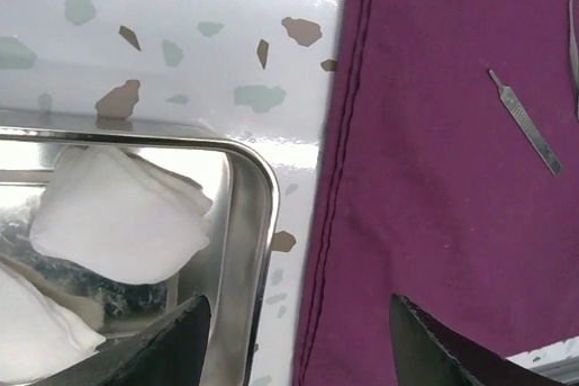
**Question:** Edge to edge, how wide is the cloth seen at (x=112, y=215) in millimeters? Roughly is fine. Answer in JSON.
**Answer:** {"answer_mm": 71}

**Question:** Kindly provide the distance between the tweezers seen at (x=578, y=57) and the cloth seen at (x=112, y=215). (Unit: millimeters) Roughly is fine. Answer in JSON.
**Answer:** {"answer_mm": 301}

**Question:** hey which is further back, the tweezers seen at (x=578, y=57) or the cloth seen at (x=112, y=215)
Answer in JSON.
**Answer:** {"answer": "tweezers"}

